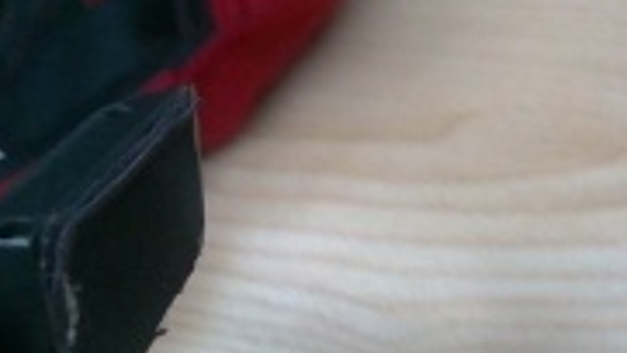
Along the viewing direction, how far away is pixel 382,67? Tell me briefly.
The z-distance from the camera to pixel 382,67 is 0.236 metres.
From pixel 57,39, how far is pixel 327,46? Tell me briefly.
Measured in 3D, the distance from pixel 57,39 to pixel 327,46 is 0.087 metres.
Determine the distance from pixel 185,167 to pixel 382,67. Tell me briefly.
The straight-line distance between pixel 185,167 and pixel 382,67 is 0.151 metres.
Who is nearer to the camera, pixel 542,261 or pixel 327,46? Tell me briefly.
From the camera's viewpoint, the closer of pixel 542,261 and pixel 327,46 is pixel 542,261.
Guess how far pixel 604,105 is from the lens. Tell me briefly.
From the lens, pixel 604,105 is about 0.211 metres away.
